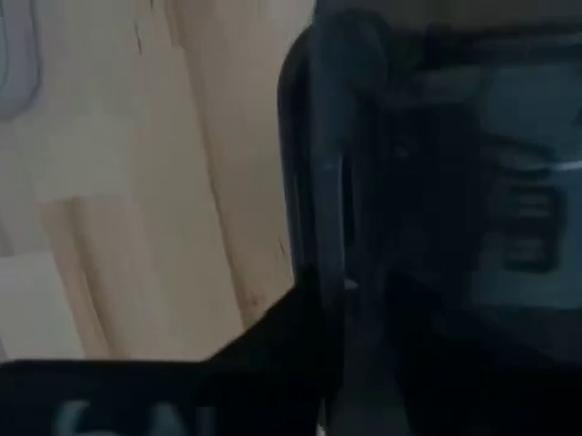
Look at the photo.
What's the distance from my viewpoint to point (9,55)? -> 20.9 cm
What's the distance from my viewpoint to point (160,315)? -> 23.6 cm
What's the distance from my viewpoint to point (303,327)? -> 7.0 cm
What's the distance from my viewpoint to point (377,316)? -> 9.4 cm
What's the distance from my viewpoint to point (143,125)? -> 21.6 cm
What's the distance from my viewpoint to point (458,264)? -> 20.7 cm
